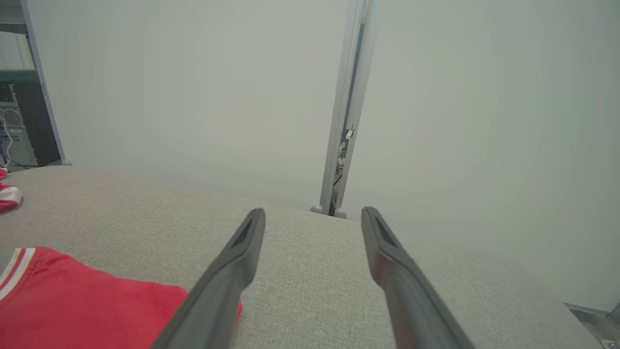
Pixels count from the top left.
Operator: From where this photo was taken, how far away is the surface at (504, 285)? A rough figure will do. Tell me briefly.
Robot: It's roughly 0.33 meters from the lens.
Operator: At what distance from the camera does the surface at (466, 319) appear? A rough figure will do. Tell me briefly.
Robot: That's 0.26 meters.
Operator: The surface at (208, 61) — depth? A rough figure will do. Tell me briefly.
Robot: That's 0.65 meters.
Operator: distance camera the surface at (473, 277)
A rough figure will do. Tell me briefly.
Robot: That's 0.34 meters.
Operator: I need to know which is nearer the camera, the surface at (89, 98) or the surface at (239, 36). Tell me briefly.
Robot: The surface at (239, 36), it seems.
